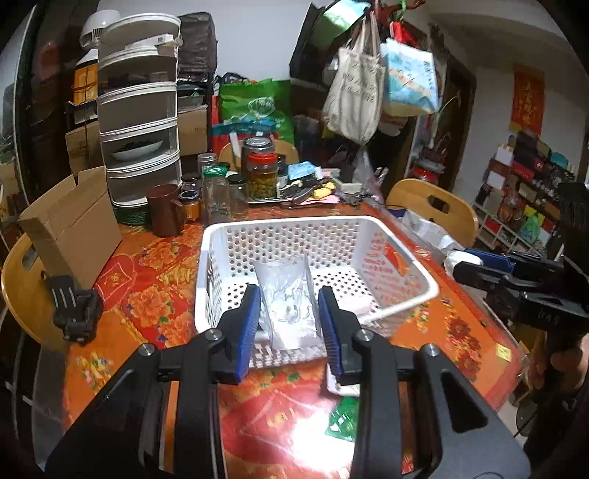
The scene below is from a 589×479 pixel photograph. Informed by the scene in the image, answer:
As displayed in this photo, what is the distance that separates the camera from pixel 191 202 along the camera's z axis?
54.5cm

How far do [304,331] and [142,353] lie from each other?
8.5 cm

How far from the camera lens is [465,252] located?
0.539 ft

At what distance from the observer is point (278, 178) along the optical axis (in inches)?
28.47

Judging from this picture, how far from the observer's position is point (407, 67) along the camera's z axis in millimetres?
637

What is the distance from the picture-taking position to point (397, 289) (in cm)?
33.7

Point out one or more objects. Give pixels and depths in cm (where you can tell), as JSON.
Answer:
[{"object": "basket", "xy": [405, 254], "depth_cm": 32.2}, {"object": "clear bag", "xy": [287, 295]}]

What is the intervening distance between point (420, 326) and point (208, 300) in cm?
36.5

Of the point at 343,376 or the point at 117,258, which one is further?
the point at 117,258

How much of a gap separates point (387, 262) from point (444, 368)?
0.338m

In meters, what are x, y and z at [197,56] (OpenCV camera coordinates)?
(-0.402, -0.781, 0.712)

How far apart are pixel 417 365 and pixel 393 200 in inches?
34.44

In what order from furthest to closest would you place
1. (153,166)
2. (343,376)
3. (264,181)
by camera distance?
(264,181) > (153,166) > (343,376)

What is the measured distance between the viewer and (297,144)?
1192mm

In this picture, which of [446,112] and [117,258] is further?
[446,112]

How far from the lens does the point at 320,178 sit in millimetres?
806

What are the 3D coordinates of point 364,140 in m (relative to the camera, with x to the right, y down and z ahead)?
(0.317, -0.386, 0.853)

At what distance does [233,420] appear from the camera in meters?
0.210
